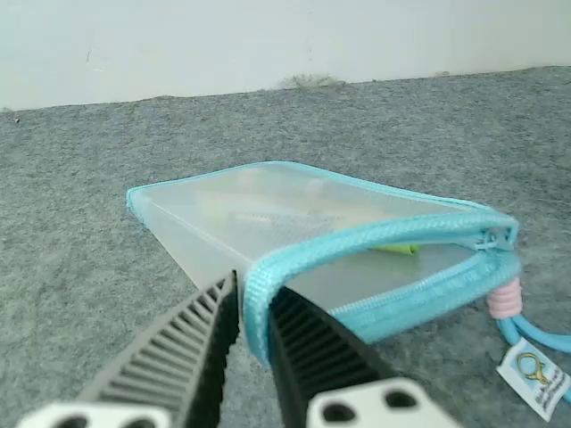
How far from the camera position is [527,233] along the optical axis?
26.8 cm

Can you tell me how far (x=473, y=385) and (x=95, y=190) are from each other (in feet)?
0.980

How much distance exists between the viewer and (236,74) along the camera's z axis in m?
0.429

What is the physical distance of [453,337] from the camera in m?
0.216

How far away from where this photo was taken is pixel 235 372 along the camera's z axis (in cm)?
21.1

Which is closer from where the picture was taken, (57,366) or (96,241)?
(57,366)

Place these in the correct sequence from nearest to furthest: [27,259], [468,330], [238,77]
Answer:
[468,330] < [27,259] < [238,77]

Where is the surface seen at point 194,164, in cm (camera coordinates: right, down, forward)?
(-7.8, -4.4, 34.8)

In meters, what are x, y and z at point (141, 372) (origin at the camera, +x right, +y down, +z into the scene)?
(-0.030, 0.033, 0.084)

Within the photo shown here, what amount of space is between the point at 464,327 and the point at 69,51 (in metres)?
0.428

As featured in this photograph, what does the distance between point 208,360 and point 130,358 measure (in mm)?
17

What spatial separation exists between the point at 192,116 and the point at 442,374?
0.323 metres

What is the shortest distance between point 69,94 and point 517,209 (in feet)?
1.446

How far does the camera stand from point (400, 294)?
0.135 m

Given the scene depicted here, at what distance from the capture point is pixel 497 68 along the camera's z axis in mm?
438

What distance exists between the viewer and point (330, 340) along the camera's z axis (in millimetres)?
95

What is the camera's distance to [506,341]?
0.212 meters

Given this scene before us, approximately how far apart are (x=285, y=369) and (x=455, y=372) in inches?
5.78

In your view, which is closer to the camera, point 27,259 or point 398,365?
point 398,365

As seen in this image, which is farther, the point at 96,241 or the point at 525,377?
the point at 96,241

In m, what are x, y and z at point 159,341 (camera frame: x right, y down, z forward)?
(-0.029, 0.030, 0.094)

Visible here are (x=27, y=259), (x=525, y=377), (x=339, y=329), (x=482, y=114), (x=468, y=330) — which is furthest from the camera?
(x=482, y=114)

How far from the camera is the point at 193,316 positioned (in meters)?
0.104
